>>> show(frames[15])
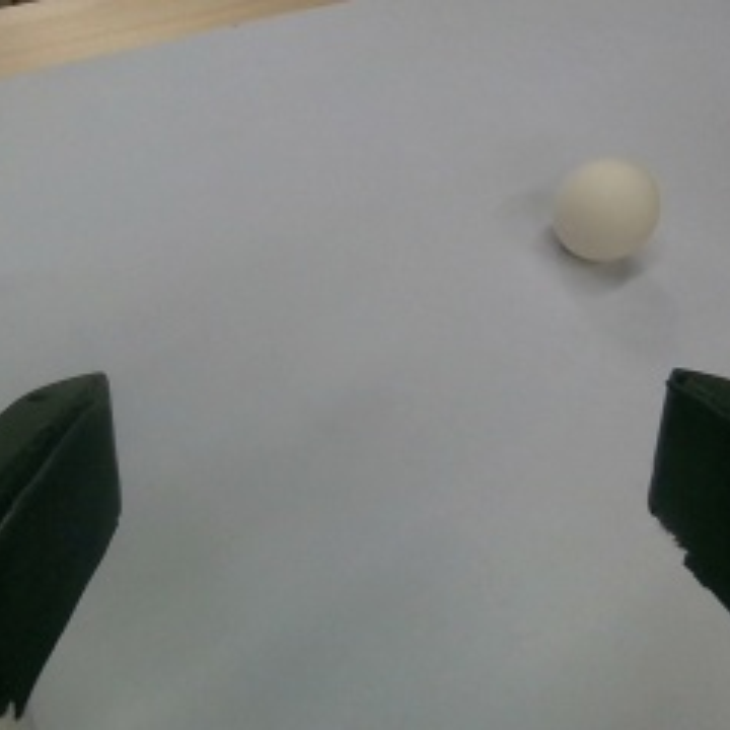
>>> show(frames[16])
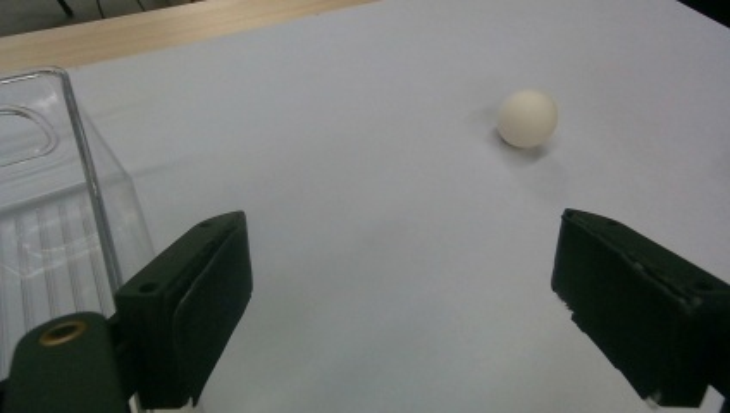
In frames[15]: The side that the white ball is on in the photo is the right.
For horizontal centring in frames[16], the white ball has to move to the left.
